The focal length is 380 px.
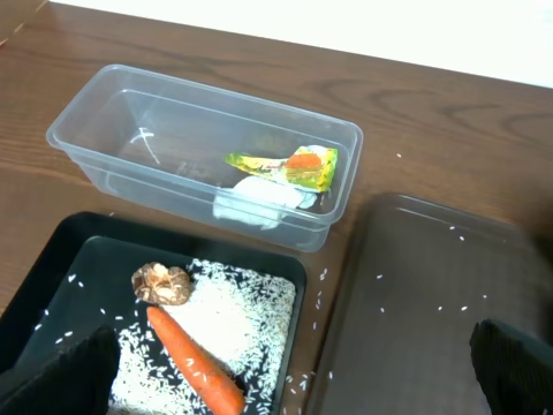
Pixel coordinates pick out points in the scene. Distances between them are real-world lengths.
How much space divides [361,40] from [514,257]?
0.406 metres

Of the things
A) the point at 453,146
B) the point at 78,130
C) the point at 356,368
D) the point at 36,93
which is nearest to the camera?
the point at 356,368

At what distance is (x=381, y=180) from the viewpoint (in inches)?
19.30

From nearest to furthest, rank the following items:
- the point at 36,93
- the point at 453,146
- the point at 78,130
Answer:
1. the point at 78,130
2. the point at 453,146
3. the point at 36,93

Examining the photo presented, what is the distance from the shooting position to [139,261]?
16.76 inches

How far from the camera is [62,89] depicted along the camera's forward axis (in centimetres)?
57.6

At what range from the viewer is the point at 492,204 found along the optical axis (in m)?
0.472

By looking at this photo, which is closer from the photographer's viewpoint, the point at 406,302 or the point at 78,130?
the point at 406,302

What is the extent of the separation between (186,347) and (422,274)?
265 mm

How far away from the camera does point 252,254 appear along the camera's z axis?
1.329ft

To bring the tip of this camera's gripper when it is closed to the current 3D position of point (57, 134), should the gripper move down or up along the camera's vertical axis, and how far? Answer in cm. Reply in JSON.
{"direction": "up", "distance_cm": 11.0}

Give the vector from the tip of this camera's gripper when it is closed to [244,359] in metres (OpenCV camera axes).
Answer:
(-0.035, 0.116, 0.276)

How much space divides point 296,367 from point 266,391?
36 millimetres

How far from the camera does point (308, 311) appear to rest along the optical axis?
1.310ft

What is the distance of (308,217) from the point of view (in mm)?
354

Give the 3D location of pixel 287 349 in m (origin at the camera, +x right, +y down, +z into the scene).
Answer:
(0.011, 0.143, 0.375)

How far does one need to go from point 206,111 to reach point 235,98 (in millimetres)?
49

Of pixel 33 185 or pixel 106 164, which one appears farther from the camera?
pixel 33 185

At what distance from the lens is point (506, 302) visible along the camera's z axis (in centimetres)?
40.1

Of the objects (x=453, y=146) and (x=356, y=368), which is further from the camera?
(x=453, y=146)

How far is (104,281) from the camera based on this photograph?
41.3cm

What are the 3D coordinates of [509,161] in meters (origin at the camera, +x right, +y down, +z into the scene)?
(0.330, -0.064, 0.509)

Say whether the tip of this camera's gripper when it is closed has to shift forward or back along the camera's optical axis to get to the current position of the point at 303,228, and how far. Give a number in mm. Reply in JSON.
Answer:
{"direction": "forward", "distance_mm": 285}

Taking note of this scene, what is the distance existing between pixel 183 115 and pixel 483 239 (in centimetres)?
40.4

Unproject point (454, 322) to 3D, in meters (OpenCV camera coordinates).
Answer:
(0.191, 0.123, 0.391)

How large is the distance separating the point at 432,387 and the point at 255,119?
34.7 cm

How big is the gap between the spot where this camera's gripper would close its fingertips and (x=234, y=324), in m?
0.309
